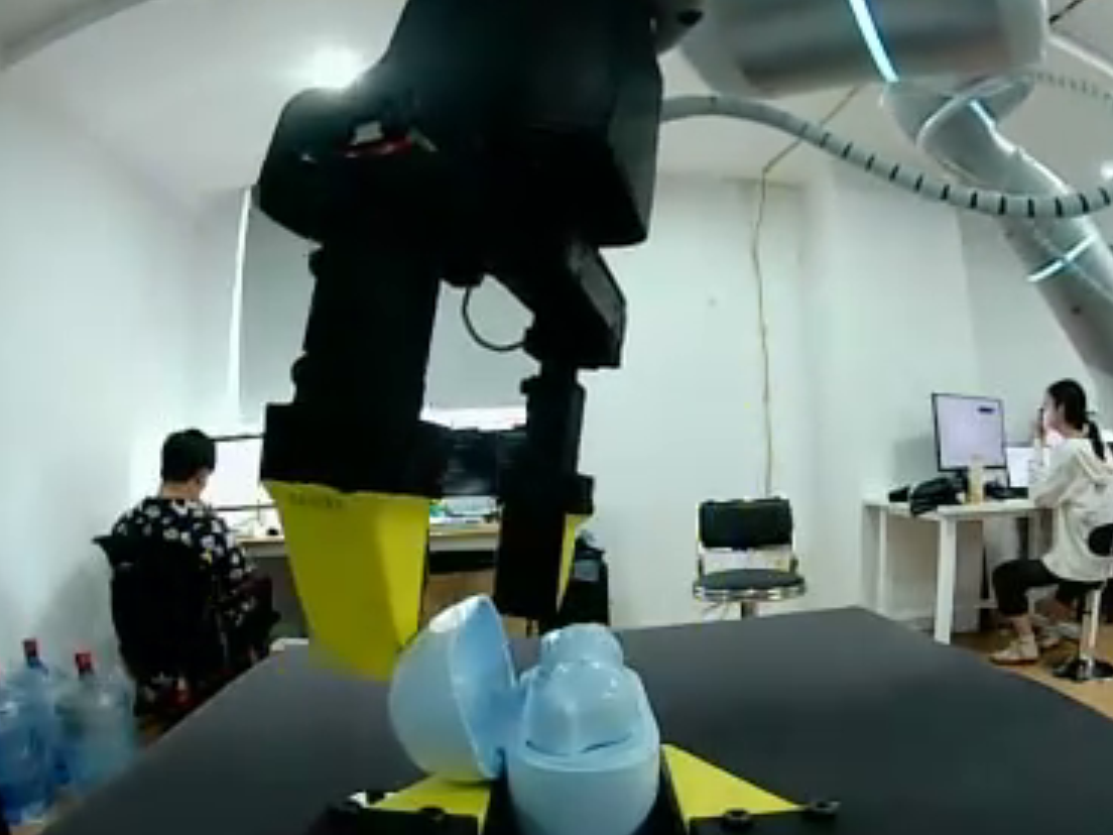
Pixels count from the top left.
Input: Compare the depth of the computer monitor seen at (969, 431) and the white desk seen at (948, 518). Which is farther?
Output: the computer monitor
